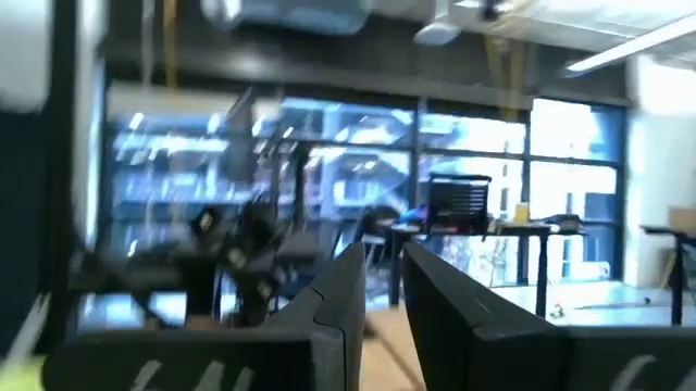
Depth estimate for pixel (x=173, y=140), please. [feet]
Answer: 11.0
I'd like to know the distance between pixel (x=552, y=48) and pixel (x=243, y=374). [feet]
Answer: 16.4
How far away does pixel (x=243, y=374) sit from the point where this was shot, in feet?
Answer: 0.1
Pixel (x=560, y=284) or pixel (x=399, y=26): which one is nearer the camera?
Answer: pixel (x=399, y=26)
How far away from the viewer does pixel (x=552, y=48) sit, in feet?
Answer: 13.4
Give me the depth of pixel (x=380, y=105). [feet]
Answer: 12.3
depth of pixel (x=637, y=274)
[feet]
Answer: 14.3
